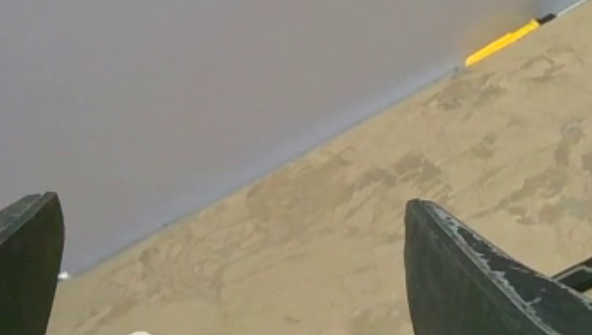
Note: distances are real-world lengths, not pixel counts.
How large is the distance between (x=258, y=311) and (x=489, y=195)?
0.215 metres

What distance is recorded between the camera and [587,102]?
630mm

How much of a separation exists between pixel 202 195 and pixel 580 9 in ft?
1.382

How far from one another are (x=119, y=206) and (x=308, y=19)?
0.926 ft

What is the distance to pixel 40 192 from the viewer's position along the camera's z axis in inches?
29.98

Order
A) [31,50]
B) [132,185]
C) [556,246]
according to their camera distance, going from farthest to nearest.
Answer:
[132,185]
[31,50]
[556,246]

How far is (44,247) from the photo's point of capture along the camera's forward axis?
0.133 metres

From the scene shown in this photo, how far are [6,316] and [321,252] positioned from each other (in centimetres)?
54.7

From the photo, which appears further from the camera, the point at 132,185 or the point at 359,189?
the point at 132,185

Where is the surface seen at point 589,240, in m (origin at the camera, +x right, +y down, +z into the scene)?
(0.207, 0.051, 0.542)

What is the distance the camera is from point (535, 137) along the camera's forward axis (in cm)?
63.1

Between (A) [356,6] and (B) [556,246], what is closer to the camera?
(B) [556,246]

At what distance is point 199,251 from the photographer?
28.94 inches

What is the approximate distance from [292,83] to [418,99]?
126mm

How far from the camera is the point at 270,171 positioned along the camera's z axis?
77.1cm

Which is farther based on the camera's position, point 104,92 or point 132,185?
point 132,185

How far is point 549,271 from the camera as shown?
542 millimetres

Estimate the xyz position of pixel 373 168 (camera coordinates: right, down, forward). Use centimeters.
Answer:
(7.1, -0.1, 70.0)

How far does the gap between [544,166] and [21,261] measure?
543mm

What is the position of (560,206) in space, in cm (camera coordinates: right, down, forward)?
(19.8, 2.8, 57.4)

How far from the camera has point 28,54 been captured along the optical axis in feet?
2.199

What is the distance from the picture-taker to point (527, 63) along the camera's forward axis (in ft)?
2.293

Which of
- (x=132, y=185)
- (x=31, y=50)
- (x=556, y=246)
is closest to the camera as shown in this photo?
(x=556, y=246)
